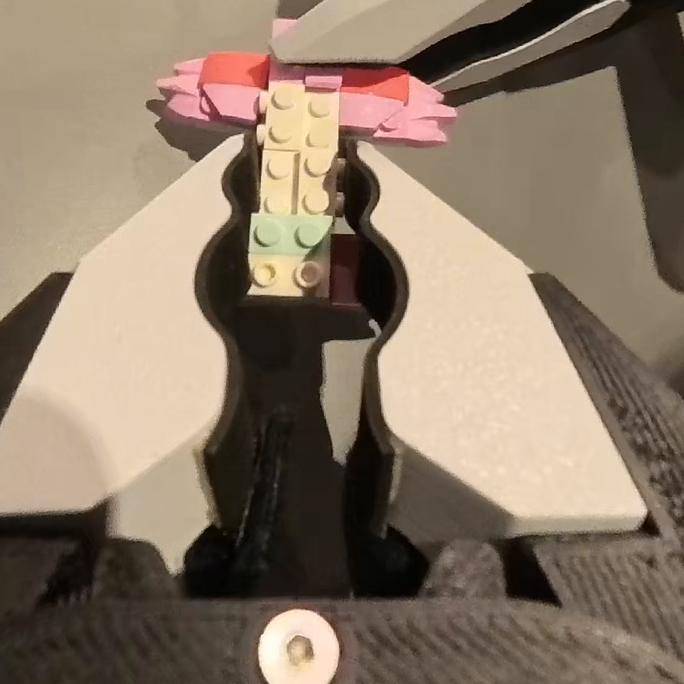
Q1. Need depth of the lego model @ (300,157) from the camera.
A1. about 13.4 centimeters

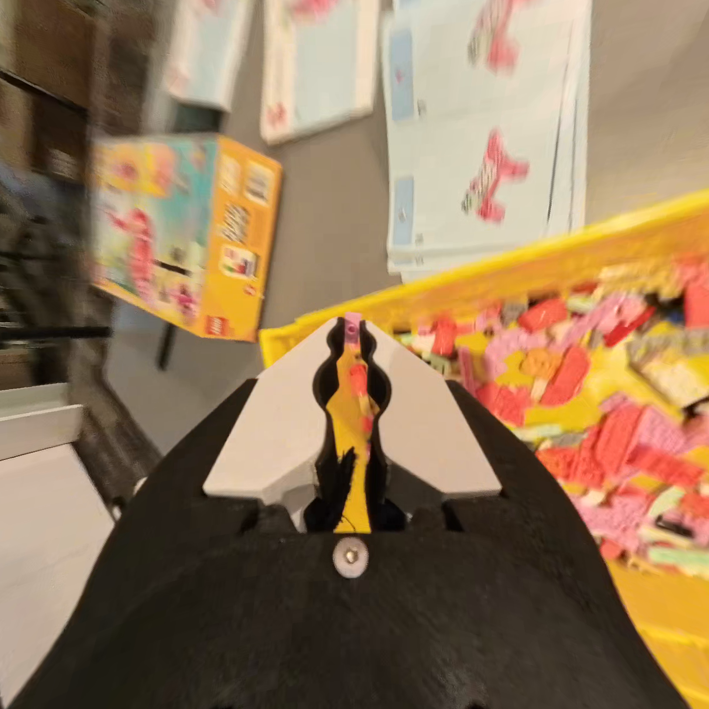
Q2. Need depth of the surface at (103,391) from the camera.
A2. about 235.8 centimeters

